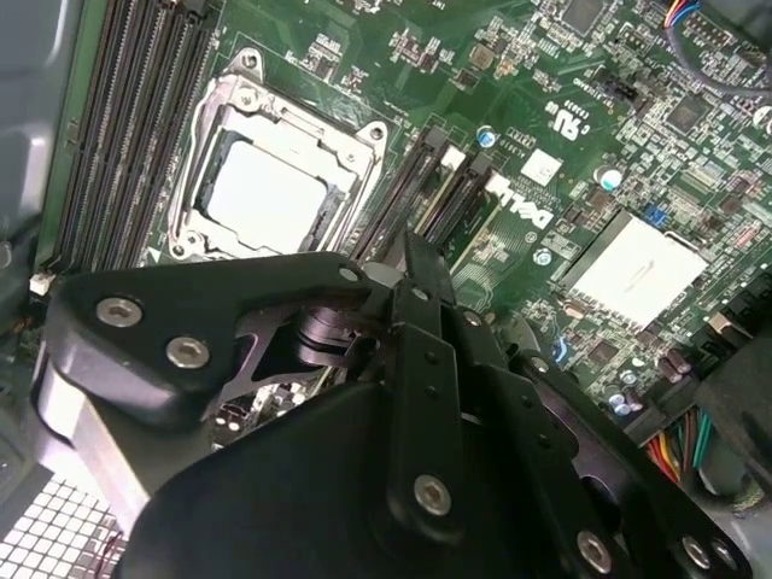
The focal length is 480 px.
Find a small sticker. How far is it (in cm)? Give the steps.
Position in the image: (543, 168)
Edge pixels: (529, 160), (554, 174)
Size in pixels = √((554 − 529)² + (174 − 160)²) = 29 px
True size ≈ 1.3 cm
Depth = focal length × true size / size in pixels = 480 × 1.3 / 29 = 21.5 cm
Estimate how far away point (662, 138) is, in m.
0.191
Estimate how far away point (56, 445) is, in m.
0.076
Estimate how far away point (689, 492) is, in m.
0.215
